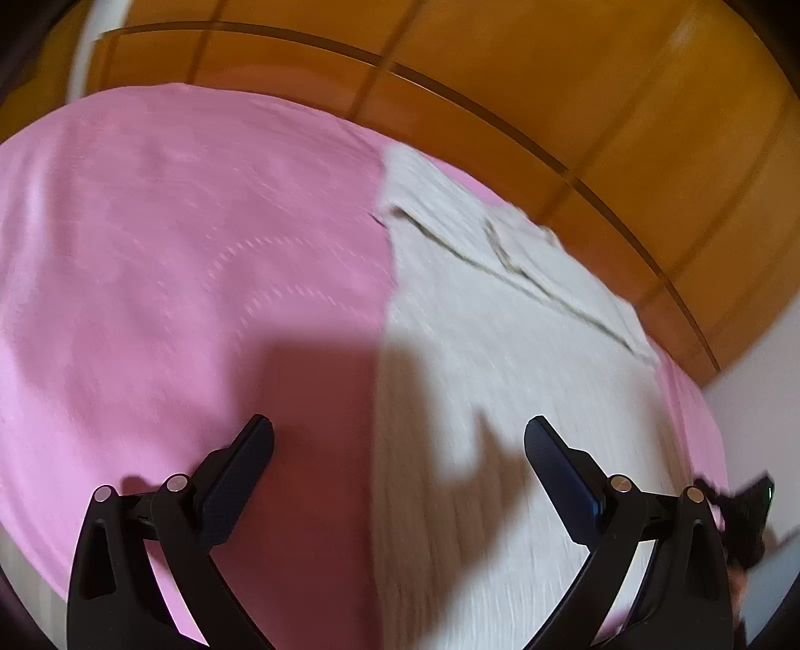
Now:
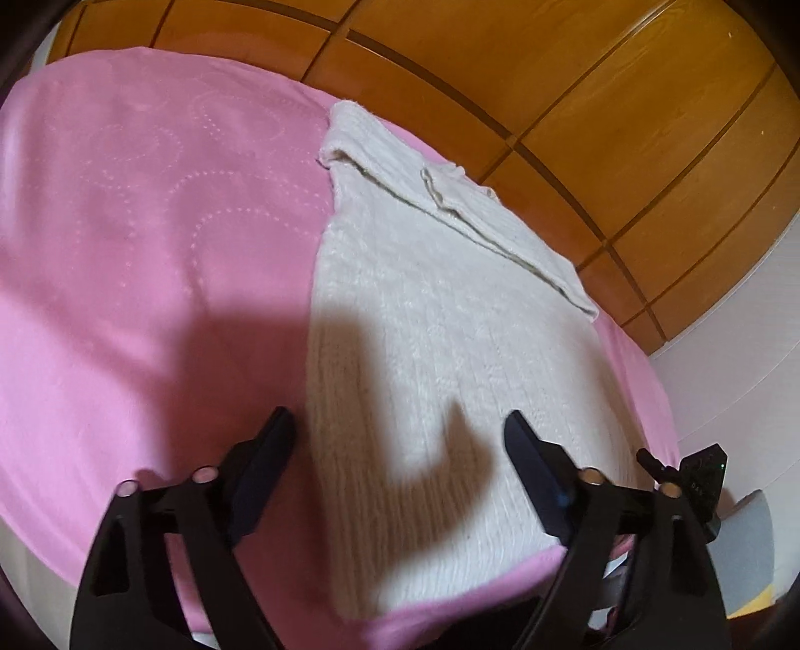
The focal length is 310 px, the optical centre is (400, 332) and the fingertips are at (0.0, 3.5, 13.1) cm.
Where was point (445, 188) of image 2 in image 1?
[509, 243]
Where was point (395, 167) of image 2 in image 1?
[456, 220]
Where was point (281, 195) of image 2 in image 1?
[336, 266]
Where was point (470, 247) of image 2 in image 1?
[537, 310]
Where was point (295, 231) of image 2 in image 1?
[354, 316]
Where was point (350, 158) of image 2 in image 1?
[409, 215]
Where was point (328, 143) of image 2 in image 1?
[384, 198]
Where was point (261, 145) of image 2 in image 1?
[311, 201]
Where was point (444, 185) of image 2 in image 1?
[507, 238]
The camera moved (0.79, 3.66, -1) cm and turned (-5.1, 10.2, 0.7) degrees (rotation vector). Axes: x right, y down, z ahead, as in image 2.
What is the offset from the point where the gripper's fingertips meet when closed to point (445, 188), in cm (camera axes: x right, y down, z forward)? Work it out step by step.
In image 1: (509, 243)
Lens distortion: too large to triangulate
Depth by eye ≈ 30.3 cm
Right of the camera ≈ 4.8 cm
Down from the camera ≈ -15.3 cm
Offset = (right, down, depth) − fingertips = (4.8, -15.3, 30.3) − (0.0, 3.5, 13.1) = (4.8, -18.8, 17.2) cm
Between the fingers? no
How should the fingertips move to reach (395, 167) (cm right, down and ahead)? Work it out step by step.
In image 1: (456, 220)
Lens distortion: too large to triangulate
Depth by eye ≈ 28.8 cm
Right of the camera ≈ -0.5 cm
Down from the camera ≈ -17.1 cm
Offset = (right, down, depth) − fingertips = (-0.5, -17.1, 28.8) − (0.0, 3.5, 13.1) = (-0.5, -20.6, 15.7) cm
Between the fingers? no
